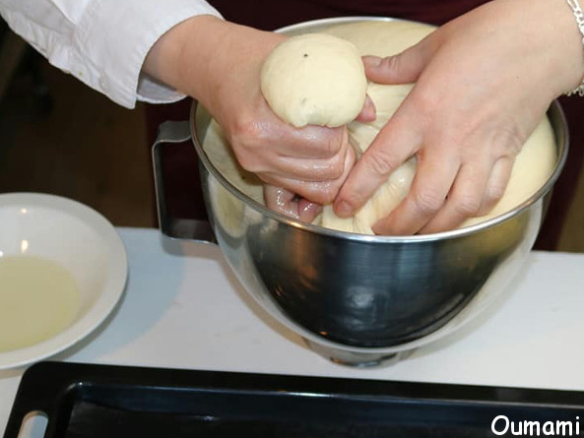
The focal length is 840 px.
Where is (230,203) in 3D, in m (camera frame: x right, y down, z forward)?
(-0.05, -0.01, 0.63)

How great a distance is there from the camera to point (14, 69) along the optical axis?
80.8 inches

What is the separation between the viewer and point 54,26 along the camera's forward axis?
78cm

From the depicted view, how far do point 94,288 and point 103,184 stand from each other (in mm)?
1304

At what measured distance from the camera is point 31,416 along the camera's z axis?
696 millimetres

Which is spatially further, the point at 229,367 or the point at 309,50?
the point at 229,367

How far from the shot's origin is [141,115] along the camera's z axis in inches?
89.7

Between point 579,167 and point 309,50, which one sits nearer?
point 309,50

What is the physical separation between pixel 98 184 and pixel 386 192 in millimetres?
1481

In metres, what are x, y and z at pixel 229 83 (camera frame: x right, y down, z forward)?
(-0.05, -0.11, 0.66)

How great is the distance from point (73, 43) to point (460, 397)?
18.4 inches

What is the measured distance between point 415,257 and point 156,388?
0.26 metres

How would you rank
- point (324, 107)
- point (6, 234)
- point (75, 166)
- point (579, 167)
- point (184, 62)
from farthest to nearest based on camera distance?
point (75, 166)
point (579, 167)
point (6, 234)
point (184, 62)
point (324, 107)

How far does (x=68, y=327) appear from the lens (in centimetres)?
75

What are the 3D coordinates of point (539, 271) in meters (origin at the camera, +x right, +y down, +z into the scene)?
(0.26, 0.05, 0.87)

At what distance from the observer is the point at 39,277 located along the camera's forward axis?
819mm

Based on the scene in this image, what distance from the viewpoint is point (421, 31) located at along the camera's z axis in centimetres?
77

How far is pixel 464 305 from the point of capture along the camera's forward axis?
66 cm

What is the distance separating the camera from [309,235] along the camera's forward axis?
580 millimetres

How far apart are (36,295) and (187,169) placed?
0.32 m

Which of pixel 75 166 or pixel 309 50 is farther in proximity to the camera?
pixel 75 166

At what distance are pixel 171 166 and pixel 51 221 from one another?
0.26 metres

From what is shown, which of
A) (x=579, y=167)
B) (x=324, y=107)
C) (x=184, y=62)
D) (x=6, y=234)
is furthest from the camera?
(x=579, y=167)
